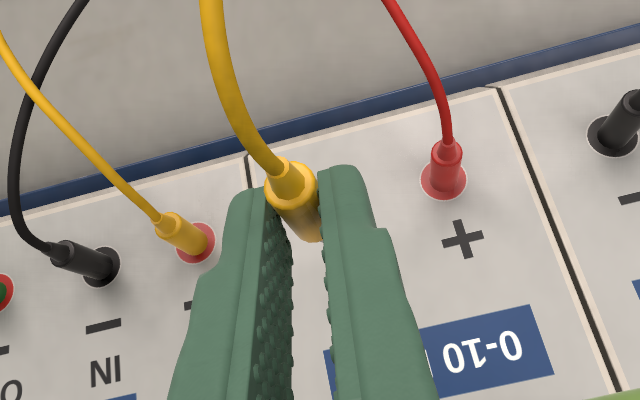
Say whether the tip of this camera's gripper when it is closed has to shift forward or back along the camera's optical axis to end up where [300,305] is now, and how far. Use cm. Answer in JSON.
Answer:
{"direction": "forward", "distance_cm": 7.9}

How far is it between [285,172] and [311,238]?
0.036 metres

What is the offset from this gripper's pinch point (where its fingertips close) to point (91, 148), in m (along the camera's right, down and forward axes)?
(-0.079, -0.014, 0.034)

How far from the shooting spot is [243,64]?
0.279 metres

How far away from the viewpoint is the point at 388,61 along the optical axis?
27.6cm

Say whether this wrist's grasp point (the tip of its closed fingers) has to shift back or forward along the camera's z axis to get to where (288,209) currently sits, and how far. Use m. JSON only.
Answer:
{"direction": "back", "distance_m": 0.029}

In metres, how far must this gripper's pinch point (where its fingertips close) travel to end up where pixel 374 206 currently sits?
0.094

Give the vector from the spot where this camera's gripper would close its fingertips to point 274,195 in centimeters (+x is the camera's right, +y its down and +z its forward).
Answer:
(-0.6, 0.4, -2.8)

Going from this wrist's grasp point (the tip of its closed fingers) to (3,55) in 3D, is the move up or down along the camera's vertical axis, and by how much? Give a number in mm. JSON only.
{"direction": "up", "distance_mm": 47}

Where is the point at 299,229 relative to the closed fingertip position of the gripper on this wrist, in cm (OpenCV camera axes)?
(0.0, 1.3, -1.4)

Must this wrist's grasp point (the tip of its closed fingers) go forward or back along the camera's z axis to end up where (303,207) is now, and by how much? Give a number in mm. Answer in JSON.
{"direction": "back", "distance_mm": 28}

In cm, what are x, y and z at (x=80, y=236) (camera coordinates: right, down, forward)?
(-12.6, 1.9, 25.9)

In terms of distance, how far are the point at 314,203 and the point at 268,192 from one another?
0.038 feet

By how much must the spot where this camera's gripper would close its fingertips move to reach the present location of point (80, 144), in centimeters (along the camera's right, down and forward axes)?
(-8.2, -1.5, 3.2)

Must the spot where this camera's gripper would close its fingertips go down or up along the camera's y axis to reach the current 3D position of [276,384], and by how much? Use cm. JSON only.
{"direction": "down", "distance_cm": 3.8}

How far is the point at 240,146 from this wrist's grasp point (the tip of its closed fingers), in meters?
0.147

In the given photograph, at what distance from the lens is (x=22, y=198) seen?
0.298 metres

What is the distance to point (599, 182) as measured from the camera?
21.9cm

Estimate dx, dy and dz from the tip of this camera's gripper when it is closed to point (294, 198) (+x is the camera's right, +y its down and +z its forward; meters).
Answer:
(-0.001, 0.005, -0.029)
